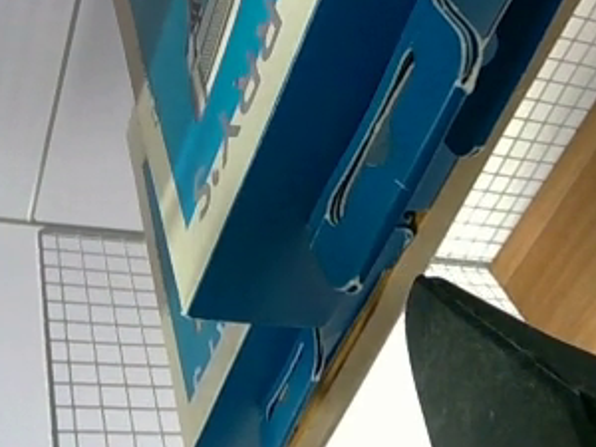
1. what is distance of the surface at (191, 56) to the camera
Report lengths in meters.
~0.182 meters
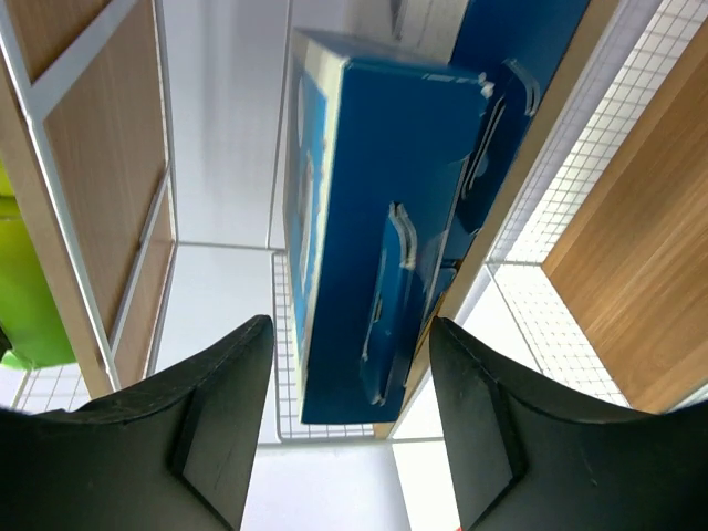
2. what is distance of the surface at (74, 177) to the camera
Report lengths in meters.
~0.157 meters
